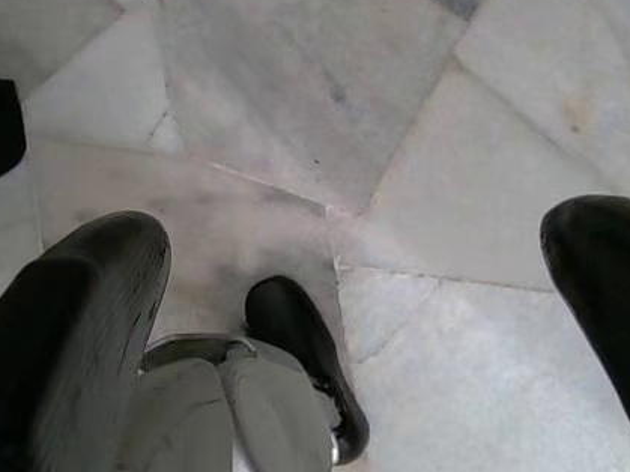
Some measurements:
How far off is the pale marble floor at (289, 44) from the spot at pixel (218, 308), in mm? Answer in JSON.
Answer: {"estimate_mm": 285}
What's farther from the viewpoint: the spot at pixel (69, 281) or the pale marble floor at (289, 44)? Answer in JSON.
Answer: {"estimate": "pale marble floor at (289, 44)"}
How long would a straight line from the spot at pixel (90, 81) to the spot at pixel (311, 170) be, in mm? Answer in JSON.
Answer: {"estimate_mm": 258}
